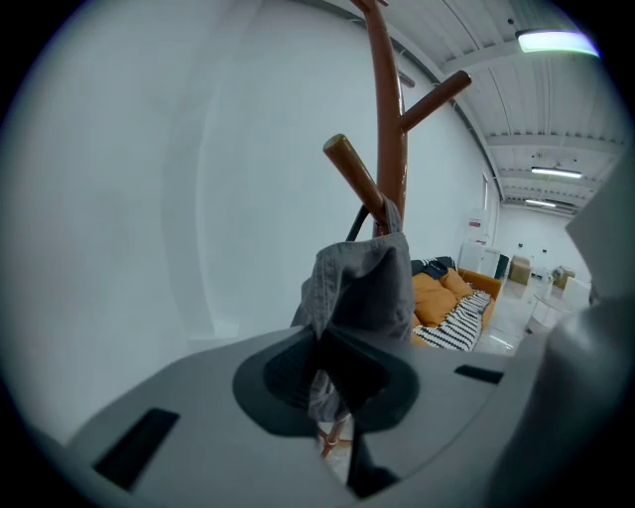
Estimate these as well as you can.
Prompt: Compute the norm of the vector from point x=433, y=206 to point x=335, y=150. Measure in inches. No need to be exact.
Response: Somewhere around 56 in.

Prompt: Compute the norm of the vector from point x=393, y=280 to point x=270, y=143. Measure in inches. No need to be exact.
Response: Somewhere around 27 in.

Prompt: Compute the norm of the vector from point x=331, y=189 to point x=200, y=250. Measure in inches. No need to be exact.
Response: Somewhere around 25 in.

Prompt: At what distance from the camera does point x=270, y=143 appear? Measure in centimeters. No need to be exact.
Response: About 52 cm from the camera.

